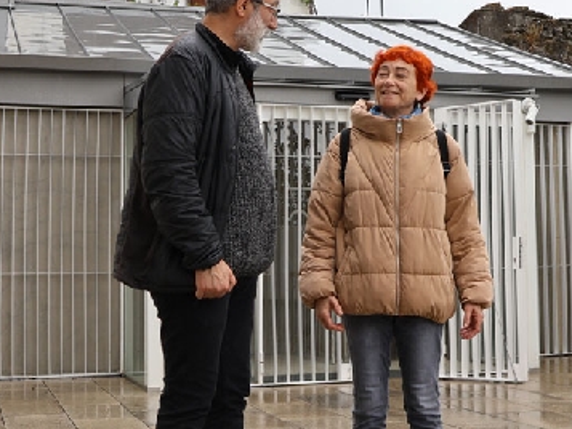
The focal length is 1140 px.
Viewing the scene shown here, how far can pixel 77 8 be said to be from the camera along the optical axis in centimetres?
1332

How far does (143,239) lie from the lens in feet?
12.0

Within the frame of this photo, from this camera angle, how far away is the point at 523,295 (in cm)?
927

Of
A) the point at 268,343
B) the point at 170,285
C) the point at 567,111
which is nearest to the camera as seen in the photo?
the point at 170,285

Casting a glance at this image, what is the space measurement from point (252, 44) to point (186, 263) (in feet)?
2.86

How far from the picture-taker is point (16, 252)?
986 centimetres

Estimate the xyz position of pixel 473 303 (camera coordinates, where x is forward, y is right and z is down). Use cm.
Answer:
(411, 68, 32)

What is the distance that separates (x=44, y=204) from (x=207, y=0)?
6.27 metres

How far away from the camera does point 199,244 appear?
3.47 meters

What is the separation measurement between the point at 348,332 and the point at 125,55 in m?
6.68

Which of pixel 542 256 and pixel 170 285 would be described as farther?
pixel 542 256

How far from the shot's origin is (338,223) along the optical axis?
13.8 feet

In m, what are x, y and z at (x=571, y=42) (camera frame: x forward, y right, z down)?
(16.89, 4.26, -2.57)

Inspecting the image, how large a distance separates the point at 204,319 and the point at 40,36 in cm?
806

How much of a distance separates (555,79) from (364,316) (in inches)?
299

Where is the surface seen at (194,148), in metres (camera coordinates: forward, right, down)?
(3.59, -0.29, -0.21)

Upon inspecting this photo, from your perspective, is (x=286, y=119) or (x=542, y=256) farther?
(x=542, y=256)

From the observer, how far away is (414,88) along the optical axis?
414 centimetres

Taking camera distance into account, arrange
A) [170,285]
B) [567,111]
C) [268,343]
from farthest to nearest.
[567,111], [268,343], [170,285]

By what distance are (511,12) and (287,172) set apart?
27.1ft

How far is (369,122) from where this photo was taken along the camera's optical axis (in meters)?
4.12

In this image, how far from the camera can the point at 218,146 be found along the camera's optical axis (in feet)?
12.1
